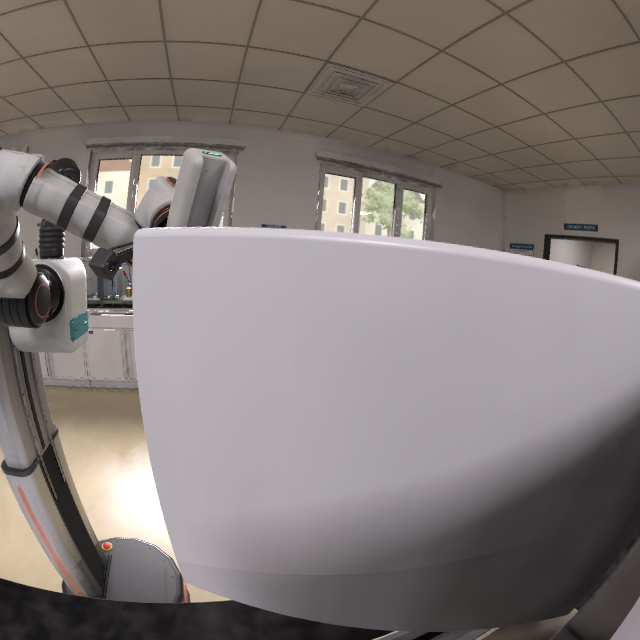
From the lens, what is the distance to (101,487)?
1465mm

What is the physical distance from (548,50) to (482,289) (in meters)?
2.352

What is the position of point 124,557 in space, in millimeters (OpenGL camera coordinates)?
(-766, -930, -865)

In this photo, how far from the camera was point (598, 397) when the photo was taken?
139mm

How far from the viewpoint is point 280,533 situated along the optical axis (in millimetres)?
196

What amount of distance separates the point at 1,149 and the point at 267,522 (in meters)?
0.494

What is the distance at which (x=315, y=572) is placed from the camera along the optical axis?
7.84 inches

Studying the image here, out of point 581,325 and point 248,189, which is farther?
point 248,189

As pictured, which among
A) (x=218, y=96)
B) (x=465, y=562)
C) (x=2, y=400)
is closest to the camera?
(x=465, y=562)

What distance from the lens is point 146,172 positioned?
14.548ft

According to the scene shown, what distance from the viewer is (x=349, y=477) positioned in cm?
17.6

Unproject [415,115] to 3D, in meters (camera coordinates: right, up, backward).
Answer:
(0.941, 2.015, -2.662)

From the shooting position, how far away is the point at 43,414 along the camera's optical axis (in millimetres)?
618

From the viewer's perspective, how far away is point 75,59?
1.377 meters

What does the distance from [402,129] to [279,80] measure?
1515 millimetres

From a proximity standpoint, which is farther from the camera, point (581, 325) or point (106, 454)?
point (106, 454)

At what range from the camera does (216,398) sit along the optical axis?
18.3 centimetres

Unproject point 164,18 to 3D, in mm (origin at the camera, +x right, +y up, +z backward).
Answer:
(-969, 1878, -1224)

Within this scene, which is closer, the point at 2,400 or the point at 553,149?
the point at 2,400

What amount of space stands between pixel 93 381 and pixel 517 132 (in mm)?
4955

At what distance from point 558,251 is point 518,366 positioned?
7578mm

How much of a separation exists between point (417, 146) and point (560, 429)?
4.193 metres

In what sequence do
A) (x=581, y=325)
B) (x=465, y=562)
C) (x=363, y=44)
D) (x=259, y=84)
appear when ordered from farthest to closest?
(x=259, y=84) > (x=363, y=44) > (x=465, y=562) > (x=581, y=325)
